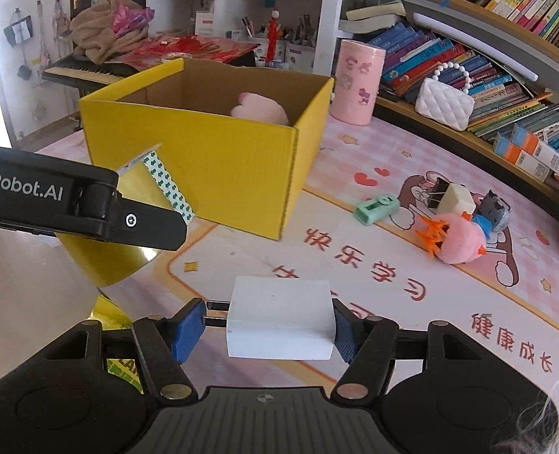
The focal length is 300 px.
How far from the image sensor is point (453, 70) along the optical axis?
0.51 metres

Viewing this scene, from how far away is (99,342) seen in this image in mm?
68

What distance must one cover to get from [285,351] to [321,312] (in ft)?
0.07

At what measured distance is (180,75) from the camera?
0.41 metres

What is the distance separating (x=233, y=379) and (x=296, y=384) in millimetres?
45

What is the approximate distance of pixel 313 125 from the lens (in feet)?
0.97

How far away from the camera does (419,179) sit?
436 mm

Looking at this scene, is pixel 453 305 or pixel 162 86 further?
pixel 162 86

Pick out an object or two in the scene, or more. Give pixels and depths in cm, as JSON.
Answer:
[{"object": "orange clip", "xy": [428, 233], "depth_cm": 29.5}, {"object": "white block", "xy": [280, 316], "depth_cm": 11.7}, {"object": "pink tin", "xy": [357, 82], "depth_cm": 50.1}, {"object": "yellow cardboard box", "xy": [202, 159], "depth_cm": 25.4}, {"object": "pink pompom", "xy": [459, 243], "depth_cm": 27.5}, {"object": "cream cube", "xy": [457, 198], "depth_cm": 31.4}]

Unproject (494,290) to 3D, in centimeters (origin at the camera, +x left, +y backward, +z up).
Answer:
(-25.3, -27.9, -7.2)

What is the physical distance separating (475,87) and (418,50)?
15.6 centimetres

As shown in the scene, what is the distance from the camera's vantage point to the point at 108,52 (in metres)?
0.80

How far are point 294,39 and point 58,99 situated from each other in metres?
2.27

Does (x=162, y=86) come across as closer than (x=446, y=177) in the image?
Yes

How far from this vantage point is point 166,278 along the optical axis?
0.801 ft

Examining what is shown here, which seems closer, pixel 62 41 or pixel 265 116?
pixel 265 116

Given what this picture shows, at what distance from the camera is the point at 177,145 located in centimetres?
25.1

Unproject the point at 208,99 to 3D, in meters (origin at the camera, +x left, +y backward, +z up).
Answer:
(0.111, -0.435, 0.203)
